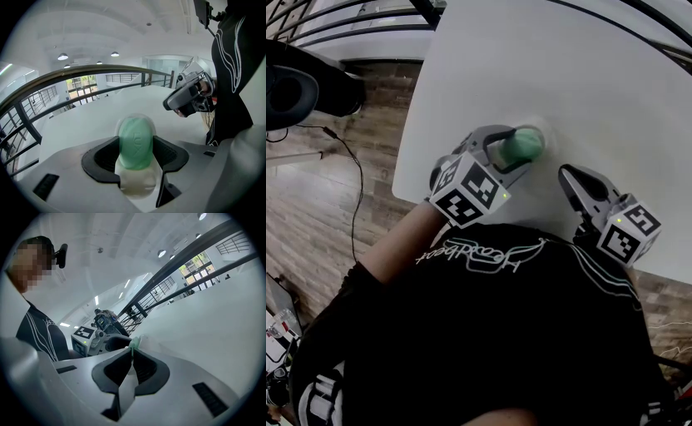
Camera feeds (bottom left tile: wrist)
Between the surface at (107, 280) and the surface at (92, 310), the one lying at greater depth is the surface at (92, 310).
Seen from the camera, the surface at (166, 270) lies at a depth of 1.1 feet.
The surface at (169, 350) appears at a camera distance of 0.5 feet.
The surface at (87, 284) appears at a camera distance of 6.0 feet.
The depth of the surface at (168, 334) is 0.7 feet.
From the viewpoint of this photo, the surface at (77, 319) is 12.1 feet away.
